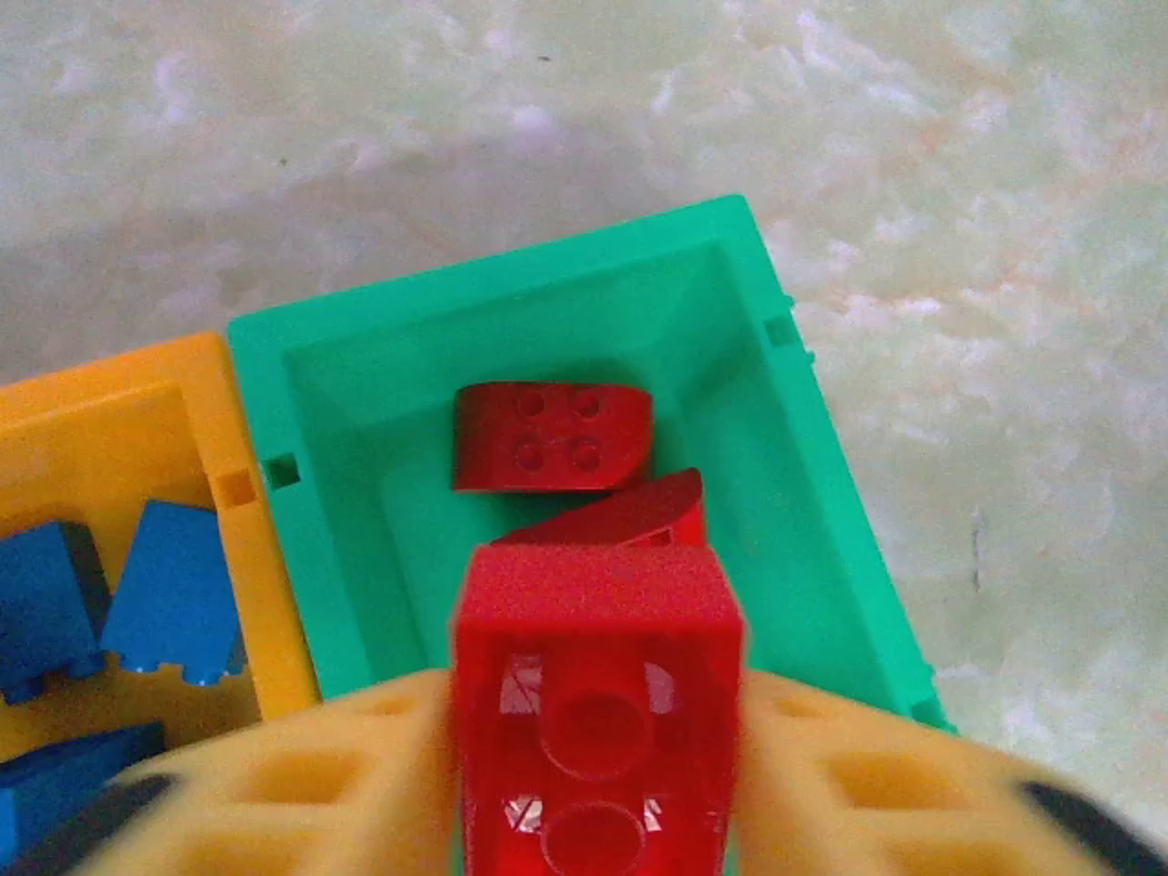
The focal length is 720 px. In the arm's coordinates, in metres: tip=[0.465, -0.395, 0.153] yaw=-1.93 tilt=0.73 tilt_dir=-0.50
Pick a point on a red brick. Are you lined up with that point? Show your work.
Red brick: pixel (594, 639)
Where the gripper would land if lowered vertically: (592, 661)
Error right in the picture ≈ -0.002 m
Error up in the picture ≈ 0.005 m
Picture right, in the arm's axes = (cos(yaw), sin(yaw)) = (cos(-1.93), sin(-1.93)) = (-0.352, -0.936)
Picture up, in the arm's axes = (-sin(yaw), cos(yaw)) = (0.936, -0.352)
Move = error right · picture right + error up · picture up = -0.002 · (-0.352, -0.936) + 0.005 · (0.936, -0.352) = (0.005, 0.000) m
Target = tip + move = (0.465, -0.395) + (0.005, 0.000) = (0.470, -0.395) m
Length of the move = √(0.005² + 0.000²) = 0.005 m
Lined up (within 0.02 m)? 0.005 < 0.02, so yes
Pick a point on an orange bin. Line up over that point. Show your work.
Orange bin: pixel (110, 411)
Where the gripper would land if lowered vertically: (592, 661)
Error right in the picture ≈ -0.095 m
Error up in the picture ≈ 0.045 m
Picture right, in the arm's axes = (cos(yaw), sin(yaw)) = (cos(-1.93), sin(-1.93)) = (-0.352, -0.936)
Picture up, in the arm's axes = (-sin(yaw), cos(yaw)) = (0.936, -0.352)
Move = error right · picture right + error up · picture up = -0.095 · (-0.352, -0.936) + 0.045 · (0.936, -0.352) = (0.076, 0.073) m
Target = tip + move = (0.465, -0.395) + (0.076, 0.073) = (0.541, -0.322) m
Length of the move = √(0.076² + 0.073²) = 0.105 m
Lined up before the move (within 0.02 m)? 0.105 ≥ 0.02, so no
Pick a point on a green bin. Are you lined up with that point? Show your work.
Green bin: pixel (844, 530)
Where the gripper would land if lowered vertically: (592, 661)
Error right in the picture ≈ 0.062 m
Error up in the picture ≈ 0.023 m
Picture right, in the arm's axes = (cos(yaw), sin(yaw)) = (cos(-1.93), sin(-1.93)) = (-0.352, -0.936)
Picture up, in the arm's axes = (-sin(yaw), cos(yaw)) = (0.936, -0.352)
Move = error right · picture right + error up · picture up = 0.062 · (-0.352, -0.936) + 0.023 · (0.936, -0.352) = (0.000, -0.066) m
Target = tip + move = (0.465, -0.395) + (0.000, -0.066) = (0.465, -0.461) m
Length of the move = √(0.000² + (-0.066)²) = 0.066 m
Lined up (within 0.02 m)? 0.066 ≥ 0.02, so no
